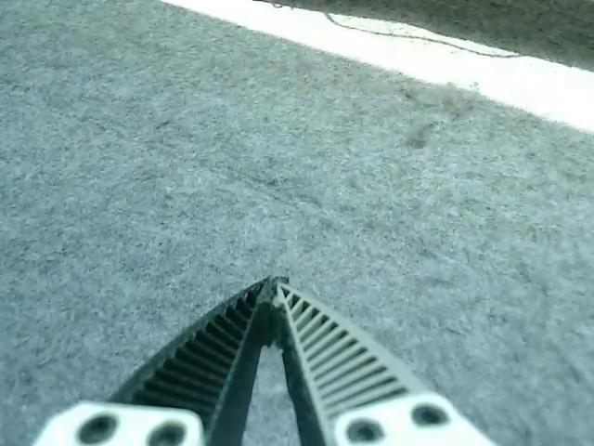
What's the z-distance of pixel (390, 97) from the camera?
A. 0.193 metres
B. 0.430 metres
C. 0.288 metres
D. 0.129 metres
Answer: C
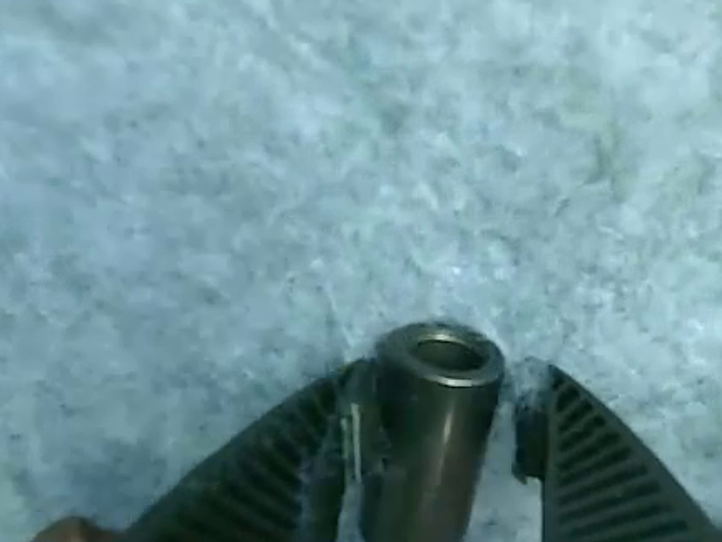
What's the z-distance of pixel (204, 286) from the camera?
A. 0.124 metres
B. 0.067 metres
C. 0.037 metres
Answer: A
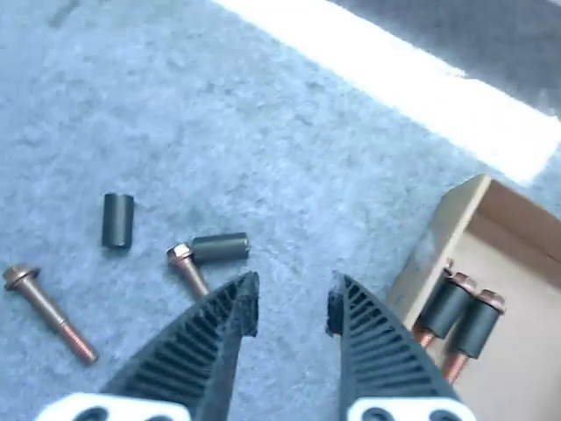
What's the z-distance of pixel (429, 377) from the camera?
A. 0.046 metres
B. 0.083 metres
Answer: B
